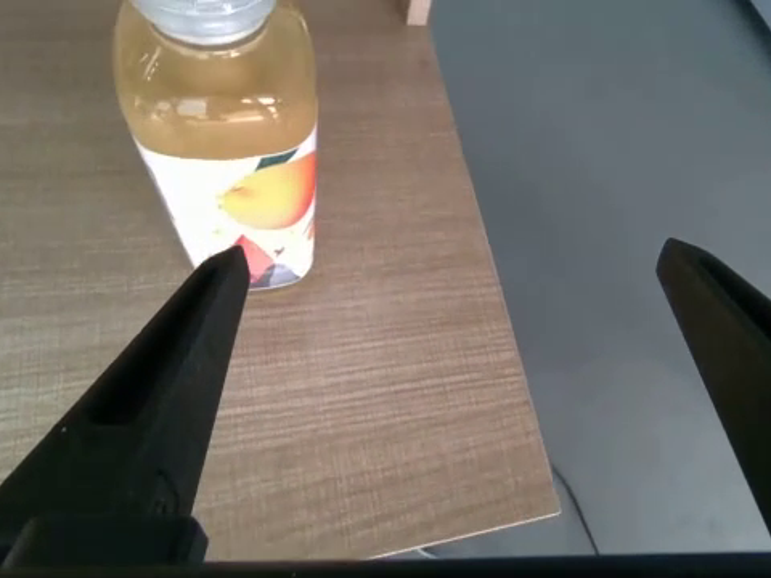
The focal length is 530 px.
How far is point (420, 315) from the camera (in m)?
0.290
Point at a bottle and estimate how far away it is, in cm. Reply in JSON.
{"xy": [212, 56], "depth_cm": 14.5}
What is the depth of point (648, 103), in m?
1.504
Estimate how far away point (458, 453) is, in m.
0.261
